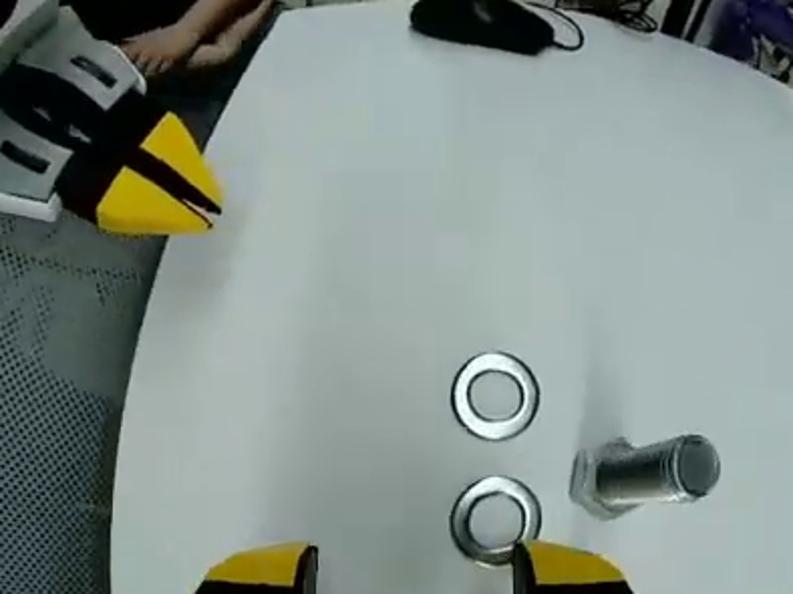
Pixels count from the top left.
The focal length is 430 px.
Query: distance from camera to the washer near (484, 363)?
Result: That's 17.6 centimeters.
Query: For a two-finger grasp, how wide is the washer near (484, 363)?
Result: Looks like 3.7 centimeters.
